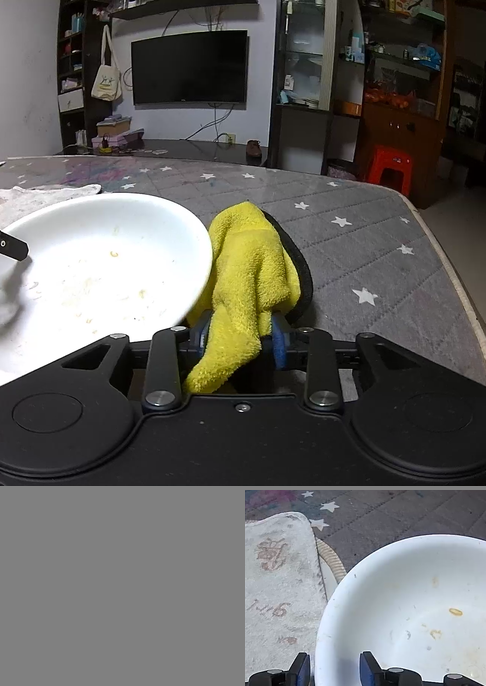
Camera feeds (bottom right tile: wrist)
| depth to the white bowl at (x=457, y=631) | 8.2 inches. |
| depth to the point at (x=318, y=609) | 8.6 inches. |
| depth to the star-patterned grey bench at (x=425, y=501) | 13.9 inches. |
